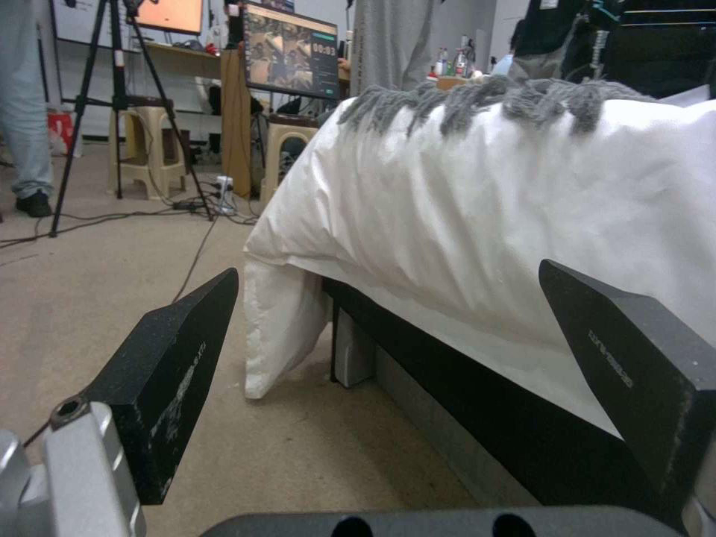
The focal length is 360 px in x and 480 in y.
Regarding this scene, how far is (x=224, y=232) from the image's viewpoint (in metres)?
1.820

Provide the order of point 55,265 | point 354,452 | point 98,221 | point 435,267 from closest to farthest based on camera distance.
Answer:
point 435,267
point 354,452
point 55,265
point 98,221

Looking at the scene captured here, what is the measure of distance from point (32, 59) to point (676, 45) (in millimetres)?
2305

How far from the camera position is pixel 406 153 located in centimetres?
52.6

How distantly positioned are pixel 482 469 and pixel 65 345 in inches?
41.08

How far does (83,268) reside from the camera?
51.54 inches

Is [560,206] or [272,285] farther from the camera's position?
[272,285]

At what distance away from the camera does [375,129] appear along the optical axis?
0.601m

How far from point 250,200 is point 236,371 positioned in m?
1.640

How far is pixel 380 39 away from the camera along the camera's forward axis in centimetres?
110.6

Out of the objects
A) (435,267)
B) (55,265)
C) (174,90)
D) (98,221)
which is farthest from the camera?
(174,90)

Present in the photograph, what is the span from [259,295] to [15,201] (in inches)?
73.12

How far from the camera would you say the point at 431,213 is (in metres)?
0.479

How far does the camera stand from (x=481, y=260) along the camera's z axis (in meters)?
0.409

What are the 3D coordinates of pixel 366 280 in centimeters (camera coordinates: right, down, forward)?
(1.2, 1.5, 66.7)

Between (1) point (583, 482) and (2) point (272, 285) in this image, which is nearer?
(1) point (583, 482)

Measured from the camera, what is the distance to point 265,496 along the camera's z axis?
2.153 ft

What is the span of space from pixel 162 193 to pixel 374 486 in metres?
2.056

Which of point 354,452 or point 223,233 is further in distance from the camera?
point 223,233

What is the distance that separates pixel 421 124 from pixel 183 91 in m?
3.399

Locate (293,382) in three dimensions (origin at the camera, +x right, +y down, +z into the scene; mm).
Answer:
(-170, 218, 923)

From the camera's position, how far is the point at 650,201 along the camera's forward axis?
0.926 feet

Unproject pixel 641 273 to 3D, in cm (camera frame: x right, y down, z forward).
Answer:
(22.1, 0.3, 28.0)
